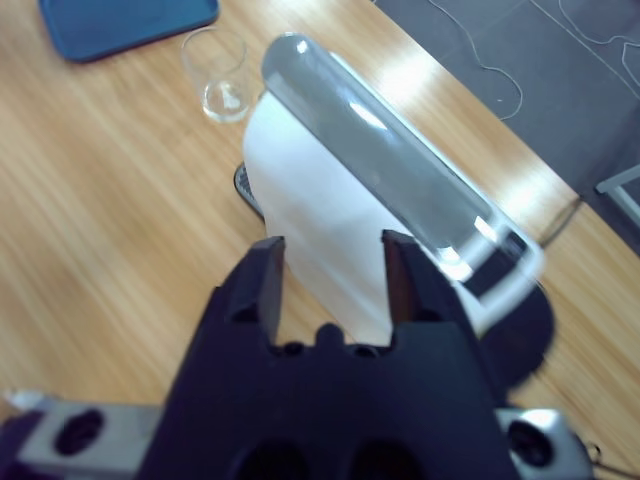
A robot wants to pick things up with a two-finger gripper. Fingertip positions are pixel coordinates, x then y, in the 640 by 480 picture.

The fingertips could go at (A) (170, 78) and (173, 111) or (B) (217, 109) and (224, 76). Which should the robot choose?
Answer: B

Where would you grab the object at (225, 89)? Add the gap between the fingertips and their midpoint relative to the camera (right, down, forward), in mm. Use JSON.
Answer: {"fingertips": [[188, 88], [255, 83]], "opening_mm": 80, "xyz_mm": [-130, -206, 363]}

